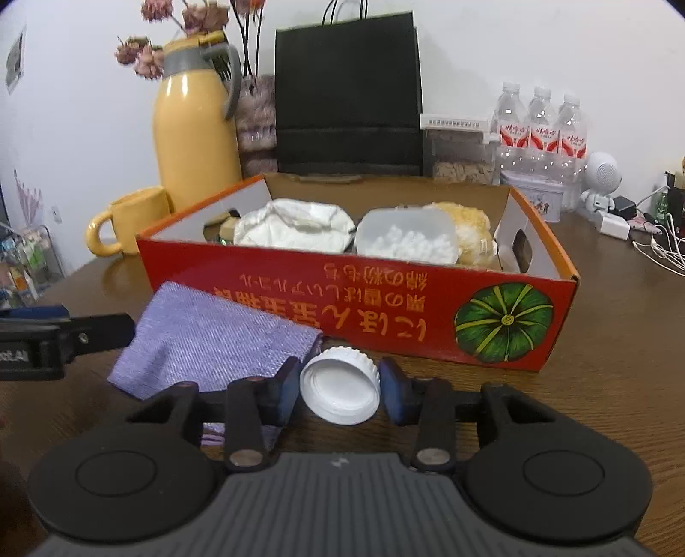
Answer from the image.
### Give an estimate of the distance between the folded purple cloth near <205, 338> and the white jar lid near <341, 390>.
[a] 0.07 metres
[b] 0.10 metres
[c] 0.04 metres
[b]

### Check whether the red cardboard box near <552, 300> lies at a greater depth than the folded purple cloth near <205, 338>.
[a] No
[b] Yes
[a]

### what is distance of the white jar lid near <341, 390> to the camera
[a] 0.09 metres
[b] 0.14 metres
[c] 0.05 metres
[b]

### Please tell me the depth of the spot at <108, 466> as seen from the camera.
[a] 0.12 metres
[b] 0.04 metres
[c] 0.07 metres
[b]

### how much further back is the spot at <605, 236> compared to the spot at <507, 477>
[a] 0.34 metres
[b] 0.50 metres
[a]

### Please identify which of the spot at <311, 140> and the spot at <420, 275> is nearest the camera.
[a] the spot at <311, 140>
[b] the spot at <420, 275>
[b]

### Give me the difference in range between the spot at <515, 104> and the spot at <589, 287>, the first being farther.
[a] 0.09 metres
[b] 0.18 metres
[b]

